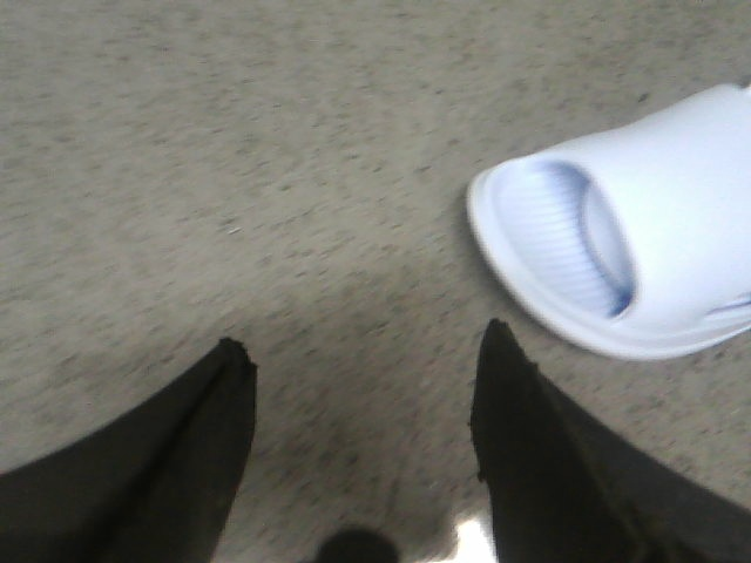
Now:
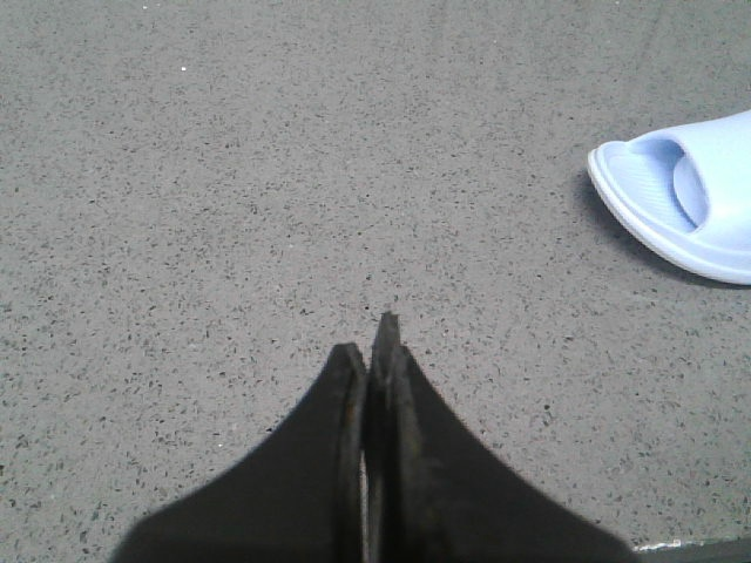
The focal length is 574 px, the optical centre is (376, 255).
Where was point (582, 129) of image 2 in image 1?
[457, 111]
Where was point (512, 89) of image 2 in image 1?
[355, 46]
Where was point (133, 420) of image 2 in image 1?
out of view
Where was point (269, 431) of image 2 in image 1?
out of view
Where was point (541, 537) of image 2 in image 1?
on the gripper
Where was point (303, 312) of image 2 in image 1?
hidden
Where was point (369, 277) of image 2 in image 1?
hidden
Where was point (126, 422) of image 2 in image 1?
out of view
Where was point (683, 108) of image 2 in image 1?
[584, 50]
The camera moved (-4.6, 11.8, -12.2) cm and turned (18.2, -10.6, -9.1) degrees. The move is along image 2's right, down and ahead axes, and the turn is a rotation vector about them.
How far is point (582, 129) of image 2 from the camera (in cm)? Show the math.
In image 1: (457, 111)
Lens distortion: small
Without the rotation = (457, 111) rotated by (-18.2, 10.6, 9.1) degrees = (574, 317)
Shift in y = 317 - 129 = 188 px
Pixels from centre = 317 - 255 = 62 px
Depth = (focal length * move down - pixels from centre * move ahead) / shift = (574 * 11.8 - 62 * (-12.2)) / 188 = (6773.2 - (-756.4)) / 188 = 7529.6 / 188 = 40.1 cm
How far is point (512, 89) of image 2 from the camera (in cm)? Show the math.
In image 1: (355, 46)
Lens distortion: small
Without the rotation = (355, 46) rotated by (-18.2, 10.6, 9.1) degrees = (478, 243)
Shift in y = 243 - 89 = 154 px
Pixels from centre = 243 - 255 = -12 px
Depth = (focal length * move down - pixels from centre * move ahead) / shift = (574 * 11.8 - (-12) * (-12.2)) / 154 = (6773.2 - 146.4) / 154 = 6626.8 / 154 = 43.0 cm
